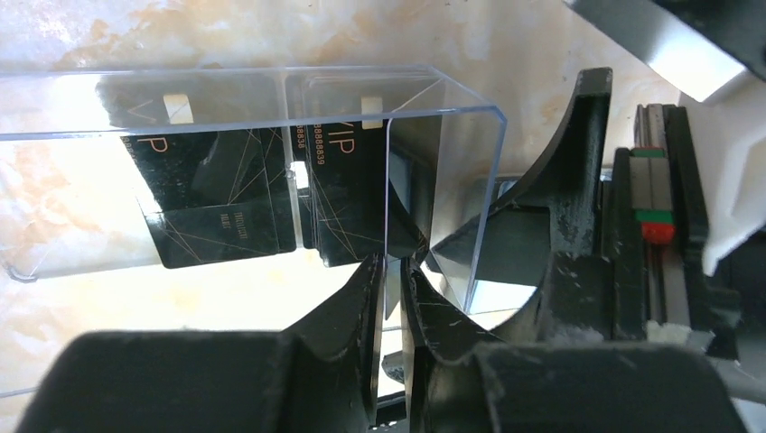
Prompt: How far does the TCP still need to travel forward to reach the level of the credit cards at (217, 198)? Give it in centimeters. Number only.
Response: 2.2

Prompt: By how much, and which way, is the credit cards at (217, 198) off to the side of the gripper? Give it in centimeters. Number only. Positive means right.
Response: -6.7

